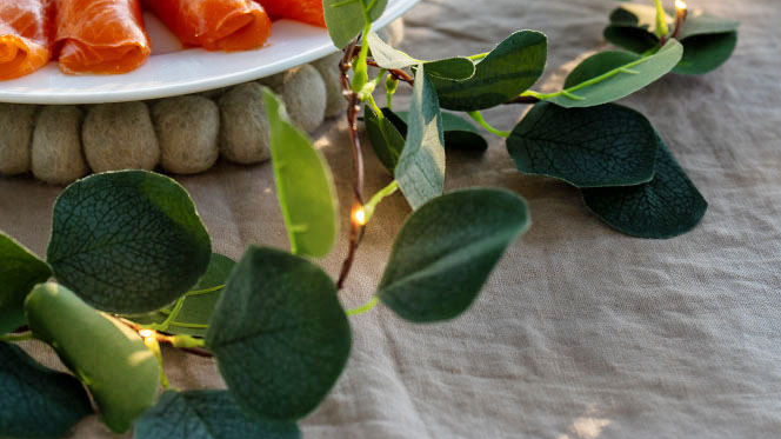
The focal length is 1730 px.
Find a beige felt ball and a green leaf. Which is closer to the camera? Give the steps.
Beige felt ball: pixel (244, 125), depth ≈ 57.5 cm
Green leaf: pixel (279, 336), depth ≈ 44.9 cm
Depths: 44.9 < 57.5
Closer to the camera: green leaf
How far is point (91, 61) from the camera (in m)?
0.559
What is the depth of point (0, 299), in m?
0.477
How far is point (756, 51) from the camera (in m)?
0.654
